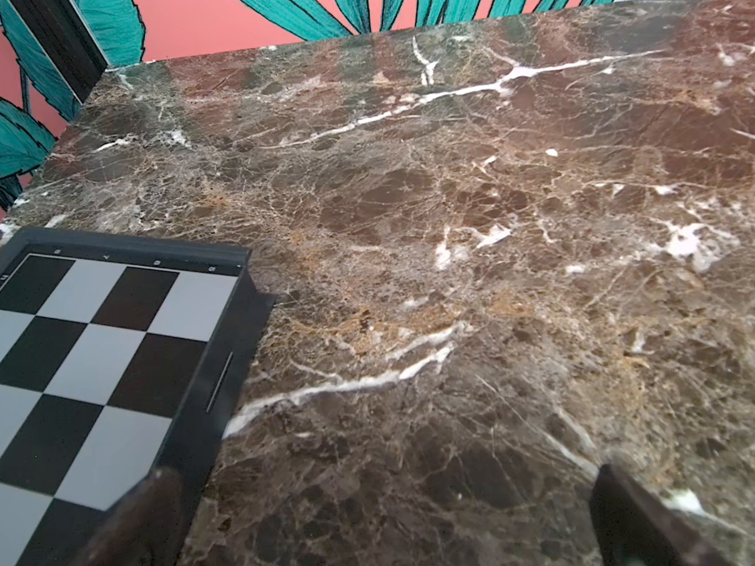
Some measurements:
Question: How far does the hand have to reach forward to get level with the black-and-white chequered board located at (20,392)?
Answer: ~0.053 metres.

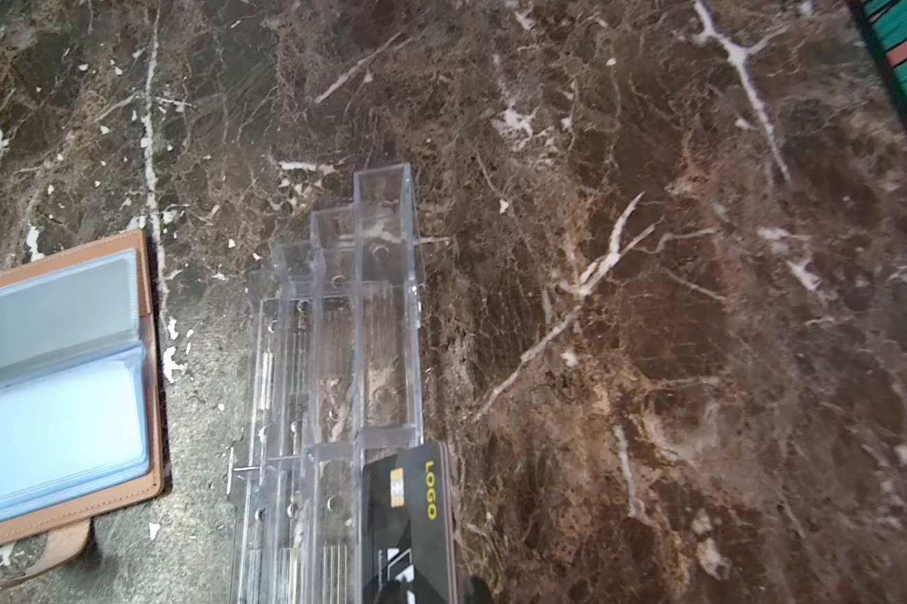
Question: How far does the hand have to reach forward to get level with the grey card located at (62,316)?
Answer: ~0.189 metres.

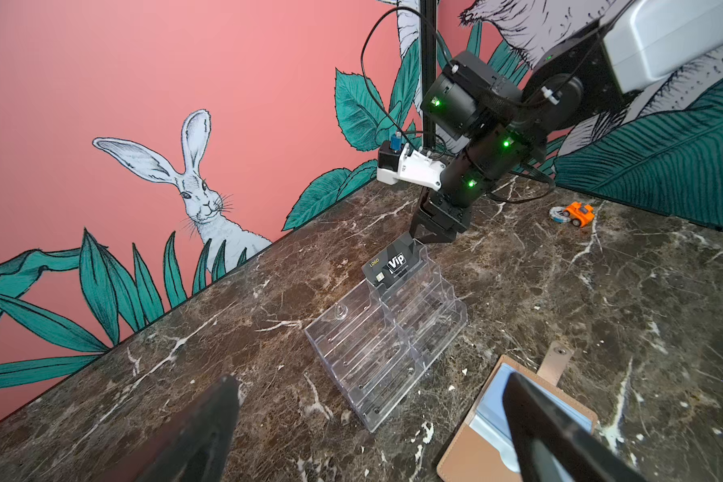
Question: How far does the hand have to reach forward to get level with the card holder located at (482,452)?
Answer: ~0.096 metres.

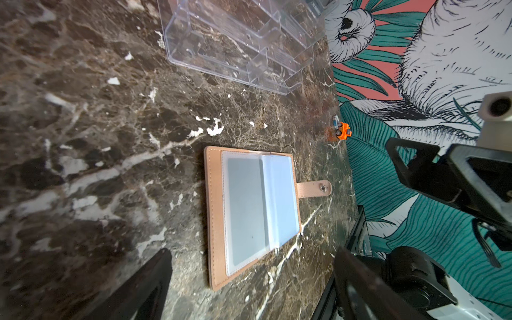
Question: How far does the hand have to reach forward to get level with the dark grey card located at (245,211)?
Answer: ~0.066 metres.

